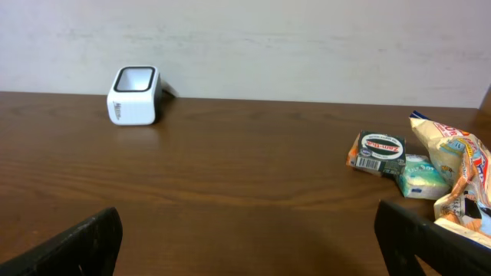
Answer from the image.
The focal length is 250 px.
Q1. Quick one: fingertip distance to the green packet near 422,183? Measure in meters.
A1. approx. 0.340 m

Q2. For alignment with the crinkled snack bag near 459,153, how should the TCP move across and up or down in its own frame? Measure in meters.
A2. 0.265 m right, 0.074 m down

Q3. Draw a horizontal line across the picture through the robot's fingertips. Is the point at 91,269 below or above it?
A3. below

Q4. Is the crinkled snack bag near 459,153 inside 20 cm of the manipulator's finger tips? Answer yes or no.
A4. no

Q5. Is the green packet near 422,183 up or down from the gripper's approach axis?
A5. down

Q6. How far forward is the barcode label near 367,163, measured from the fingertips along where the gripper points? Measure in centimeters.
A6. approx. 24.9 cm

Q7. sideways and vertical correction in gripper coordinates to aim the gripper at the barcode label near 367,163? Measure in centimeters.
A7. 18.3 cm right, 11.9 cm down

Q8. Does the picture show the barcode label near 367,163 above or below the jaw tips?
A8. above

